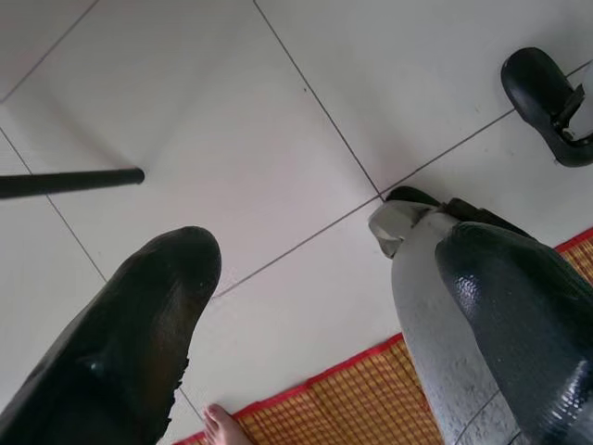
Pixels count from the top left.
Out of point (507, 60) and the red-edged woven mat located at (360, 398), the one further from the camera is the red-edged woven mat located at (360, 398).
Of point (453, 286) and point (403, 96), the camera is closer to point (453, 286).
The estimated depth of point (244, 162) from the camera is 666 millimeters.
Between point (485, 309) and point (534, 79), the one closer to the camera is point (485, 309).
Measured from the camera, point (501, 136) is 567 millimeters away.
